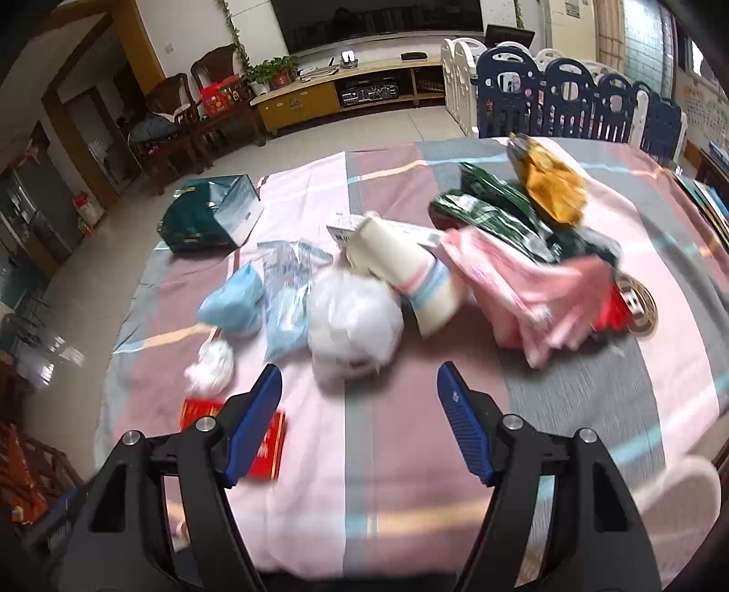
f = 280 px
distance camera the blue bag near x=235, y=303 I'd say 227 mm.
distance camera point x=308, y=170 I'd say 435 mm.
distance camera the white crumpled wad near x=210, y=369 I'd say 214 mm.
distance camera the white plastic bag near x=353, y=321 I'd say 176 mm.
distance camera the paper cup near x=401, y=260 I'd say 182 mm.
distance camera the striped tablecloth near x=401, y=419 I'd say 189 mm.
